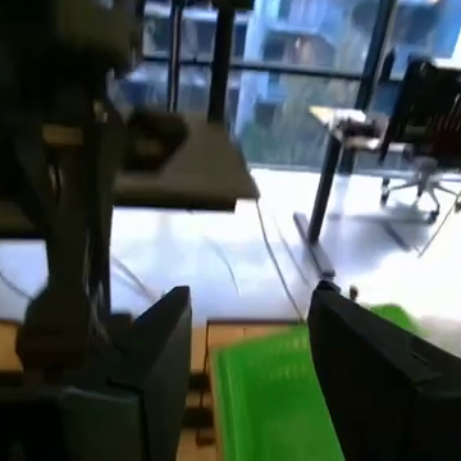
**Question:** Is the green basket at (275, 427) located at the right of the gripper, in this picture?
[1] No
[2] Yes
**Answer:** [2]

**Question:** Depth estimate for the green basket, please.
[1] 19.9 centimetres
[2] 59.6 centimetres
[3] 34.4 centimetres
**Answer:** [3]

